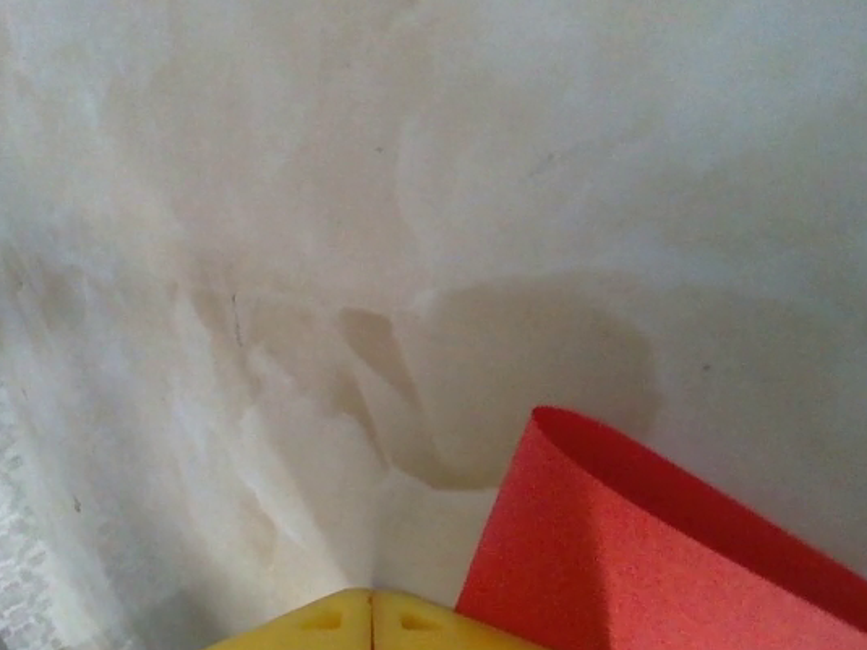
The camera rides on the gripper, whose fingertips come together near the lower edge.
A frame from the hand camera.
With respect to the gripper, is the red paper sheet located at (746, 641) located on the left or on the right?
I'm going with right.

